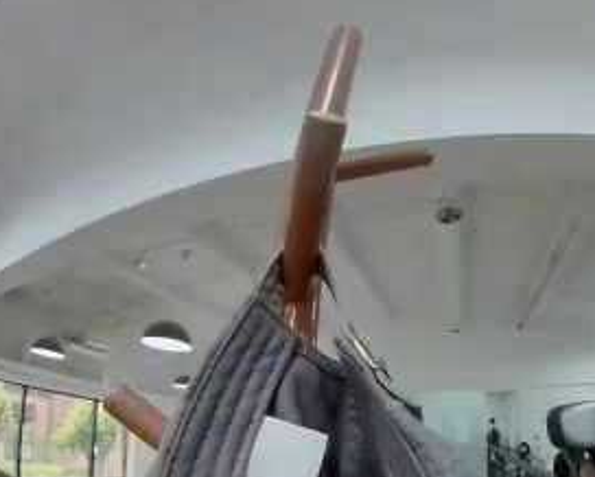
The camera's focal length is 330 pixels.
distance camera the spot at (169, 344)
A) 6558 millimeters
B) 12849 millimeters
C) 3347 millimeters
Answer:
C) 3347 millimeters
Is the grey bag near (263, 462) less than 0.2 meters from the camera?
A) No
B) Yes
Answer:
B) Yes
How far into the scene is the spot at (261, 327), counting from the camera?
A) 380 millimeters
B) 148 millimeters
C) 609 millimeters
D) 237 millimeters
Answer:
B) 148 millimeters
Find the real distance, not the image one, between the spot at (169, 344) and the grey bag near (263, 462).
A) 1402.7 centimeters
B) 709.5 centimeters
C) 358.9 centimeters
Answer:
C) 358.9 centimeters
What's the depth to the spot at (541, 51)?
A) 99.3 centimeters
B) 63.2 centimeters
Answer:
A) 99.3 centimeters
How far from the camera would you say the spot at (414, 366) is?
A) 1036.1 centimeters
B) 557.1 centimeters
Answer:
B) 557.1 centimeters
